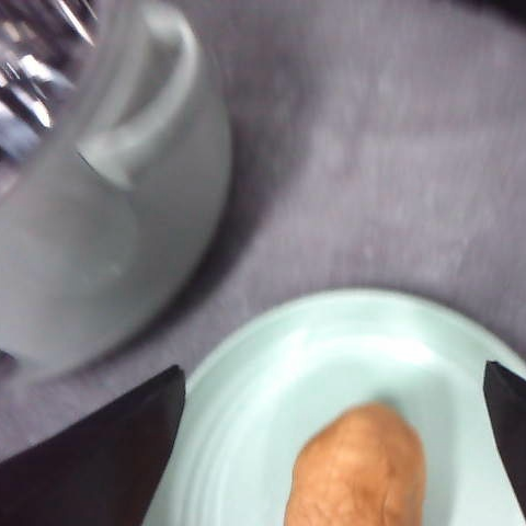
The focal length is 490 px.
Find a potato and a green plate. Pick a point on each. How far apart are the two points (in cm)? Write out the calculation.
Potato: pixel (361, 470), depth: about 18.2 cm
Green plate: pixel (327, 353), depth: about 26.0 cm
Gap across the image: about 3.2 cm
Depth gap = 26.0 - 18.2 = 7.8 cm
Total distance = sqrt(gap across the image^2 + depth gap^2) = sqrt(3.2^2 + 7.8^2) = 8.4 cm
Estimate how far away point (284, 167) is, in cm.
32.5
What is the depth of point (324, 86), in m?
0.346
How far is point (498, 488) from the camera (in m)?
0.221
